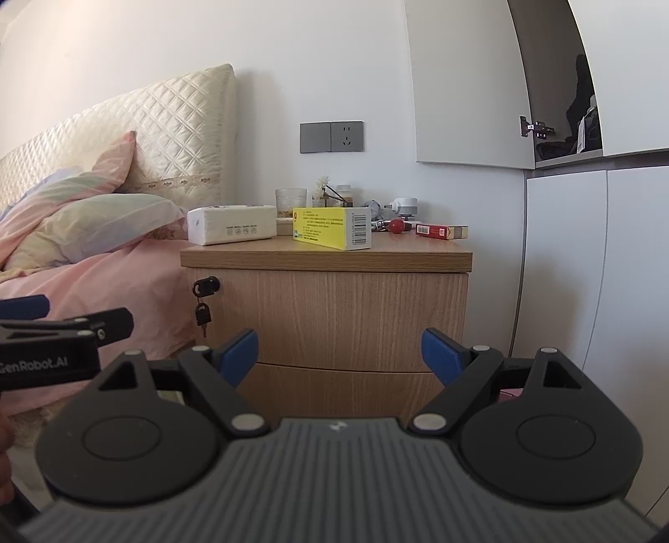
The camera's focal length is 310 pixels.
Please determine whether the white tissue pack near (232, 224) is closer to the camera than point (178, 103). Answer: yes
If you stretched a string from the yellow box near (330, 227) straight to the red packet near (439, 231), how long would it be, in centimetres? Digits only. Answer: 19.7
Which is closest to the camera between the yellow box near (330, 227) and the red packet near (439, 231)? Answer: yellow box
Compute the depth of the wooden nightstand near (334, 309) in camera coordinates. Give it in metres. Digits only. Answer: 0.394
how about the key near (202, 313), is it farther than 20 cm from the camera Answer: yes
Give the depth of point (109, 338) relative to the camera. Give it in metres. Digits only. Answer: 0.126
